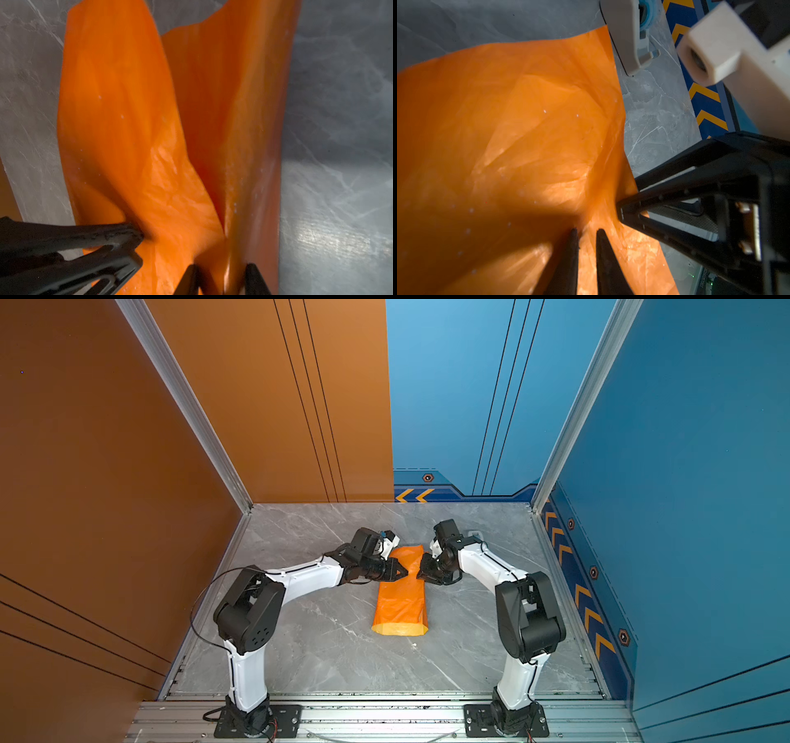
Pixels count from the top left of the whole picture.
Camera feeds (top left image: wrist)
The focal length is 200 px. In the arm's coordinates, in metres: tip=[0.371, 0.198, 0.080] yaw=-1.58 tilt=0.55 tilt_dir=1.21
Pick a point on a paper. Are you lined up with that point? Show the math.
Paper: pixel (127, 125)
Where the gripper would land: (222, 275)
Gap right in the image: about -0.046 m
Gap up in the image: about 0.064 m
Image right, in the arm's axes = (cos(yaw), sin(yaw)) = (cos(-1.58), sin(-1.58)) = (-0.009, -1.000)
Image up, in the arm's axes = (-sin(yaw), cos(yaw)) = (1.000, -0.009)
Move = gap right * image right + gap up * image up = -0.046 * (-0.009, -1.000) + 0.064 * (1.000, -0.009) = (0.064, 0.045) m
Target = tip + move = (0.371, 0.198) + (0.064, 0.045) = (0.435, 0.243) m
Length of the move = sqrt(0.064^2 + 0.045^2) = 0.078 m
Lined up (within 0.02 m)? 0.078 >= 0.02, so no
